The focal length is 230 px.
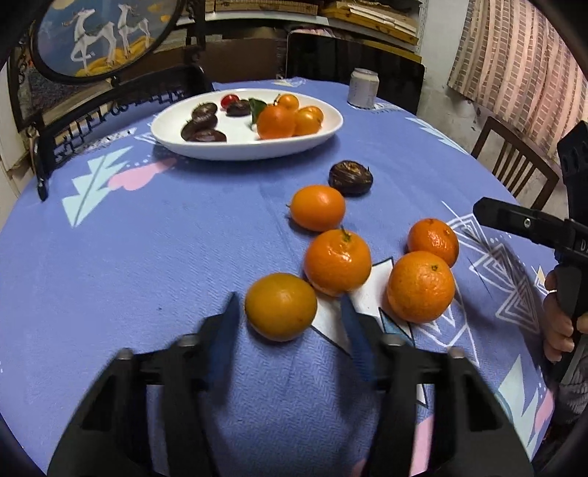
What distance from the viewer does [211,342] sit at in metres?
0.08

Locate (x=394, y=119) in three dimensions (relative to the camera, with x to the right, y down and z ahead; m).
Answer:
(0.219, -0.257, 0.395)

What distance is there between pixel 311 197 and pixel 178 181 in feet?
0.45

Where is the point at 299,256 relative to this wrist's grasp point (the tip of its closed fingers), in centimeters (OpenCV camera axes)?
(0.6, -2.3, 2.6)

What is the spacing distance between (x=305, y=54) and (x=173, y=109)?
2886mm

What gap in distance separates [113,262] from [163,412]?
0.14 meters

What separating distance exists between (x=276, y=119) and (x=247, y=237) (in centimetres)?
13.7

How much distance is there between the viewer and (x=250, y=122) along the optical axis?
29.2 centimetres

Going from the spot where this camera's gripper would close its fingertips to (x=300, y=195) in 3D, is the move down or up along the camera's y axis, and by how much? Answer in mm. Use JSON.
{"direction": "up", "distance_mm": 66}

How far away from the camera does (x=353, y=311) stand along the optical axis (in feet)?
0.32

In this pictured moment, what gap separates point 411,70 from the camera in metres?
0.98

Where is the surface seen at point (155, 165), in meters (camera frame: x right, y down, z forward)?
(-0.158, -0.086, 0.219)

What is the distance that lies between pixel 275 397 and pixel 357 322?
0.192ft

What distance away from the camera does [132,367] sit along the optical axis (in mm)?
55

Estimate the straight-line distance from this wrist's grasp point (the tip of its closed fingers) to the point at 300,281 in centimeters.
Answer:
2.4

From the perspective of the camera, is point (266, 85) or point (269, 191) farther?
point (266, 85)

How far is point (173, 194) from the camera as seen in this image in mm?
188

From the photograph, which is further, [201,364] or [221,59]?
[221,59]

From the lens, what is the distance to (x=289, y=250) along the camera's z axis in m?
0.16

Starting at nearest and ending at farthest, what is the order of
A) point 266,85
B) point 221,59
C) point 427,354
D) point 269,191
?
1. point 427,354
2. point 269,191
3. point 266,85
4. point 221,59

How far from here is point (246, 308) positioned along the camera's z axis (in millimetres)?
107

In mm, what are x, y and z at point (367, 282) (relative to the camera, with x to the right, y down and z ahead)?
(52, 30, 147)

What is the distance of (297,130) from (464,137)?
1496 mm

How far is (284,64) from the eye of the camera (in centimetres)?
91.6

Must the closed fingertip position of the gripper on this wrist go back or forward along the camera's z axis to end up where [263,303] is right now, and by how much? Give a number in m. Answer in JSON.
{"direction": "back", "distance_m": 0.029}

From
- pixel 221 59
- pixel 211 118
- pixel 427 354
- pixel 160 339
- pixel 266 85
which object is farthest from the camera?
pixel 221 59

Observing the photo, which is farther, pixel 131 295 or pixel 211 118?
pixel 211 118
